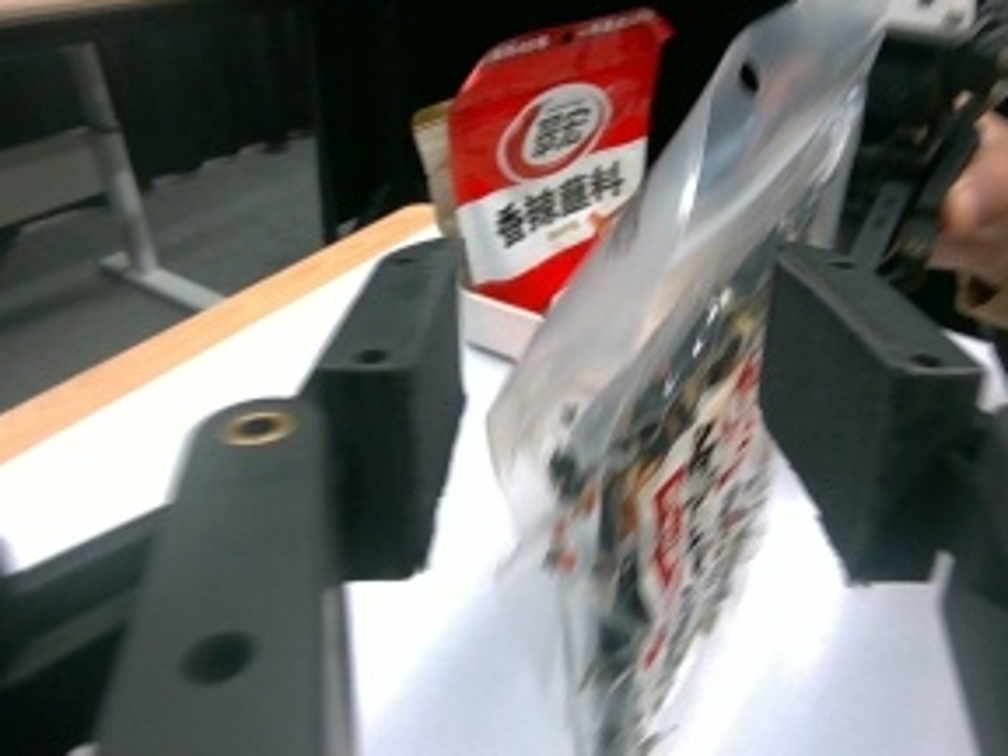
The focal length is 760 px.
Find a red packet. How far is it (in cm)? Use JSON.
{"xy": [547, 113], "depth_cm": 47.0}
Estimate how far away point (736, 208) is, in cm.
15.8
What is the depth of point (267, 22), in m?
2.41
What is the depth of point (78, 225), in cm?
211.3
